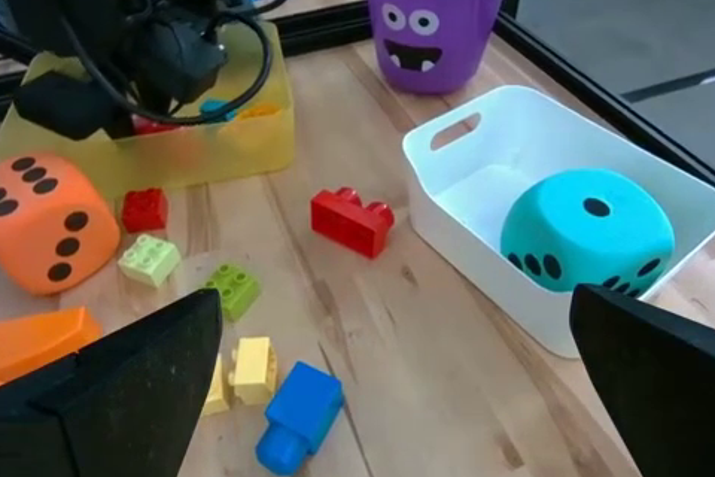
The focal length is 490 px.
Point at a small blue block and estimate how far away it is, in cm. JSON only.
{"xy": [303, 407], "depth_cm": 28.1}
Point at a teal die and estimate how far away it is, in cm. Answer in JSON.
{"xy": [589, 228], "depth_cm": 29.3}
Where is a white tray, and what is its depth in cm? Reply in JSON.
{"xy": [532, 139], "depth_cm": 43.3}
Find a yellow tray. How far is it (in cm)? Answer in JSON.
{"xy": [194, 154], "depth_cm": 42.8}
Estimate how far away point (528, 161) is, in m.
0.445
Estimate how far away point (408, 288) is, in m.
0.373
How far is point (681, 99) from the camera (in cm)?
203.0
